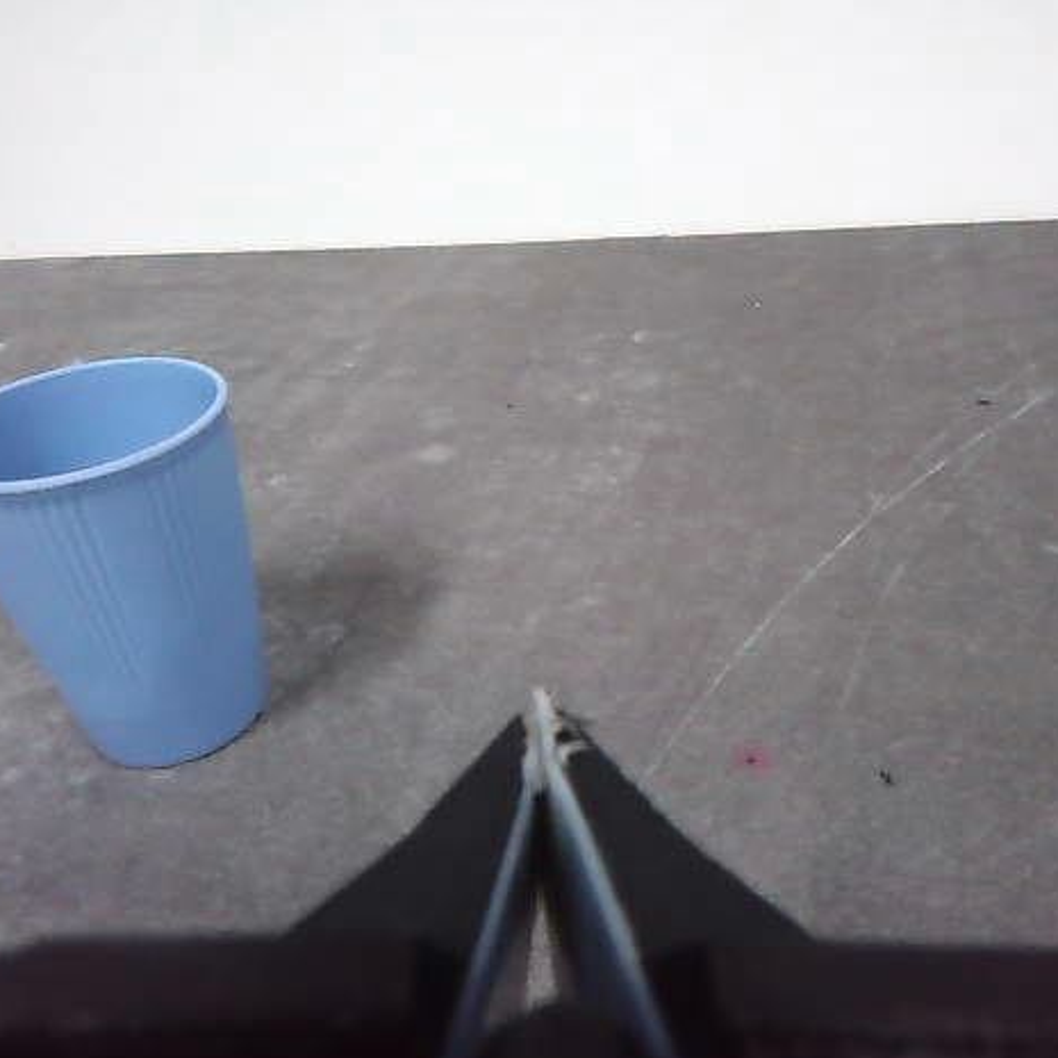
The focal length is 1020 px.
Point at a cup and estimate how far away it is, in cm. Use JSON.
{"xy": [105, 556], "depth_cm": 26.6}
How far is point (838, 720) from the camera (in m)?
0.30
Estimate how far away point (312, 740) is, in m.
0.32
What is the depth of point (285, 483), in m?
0.47
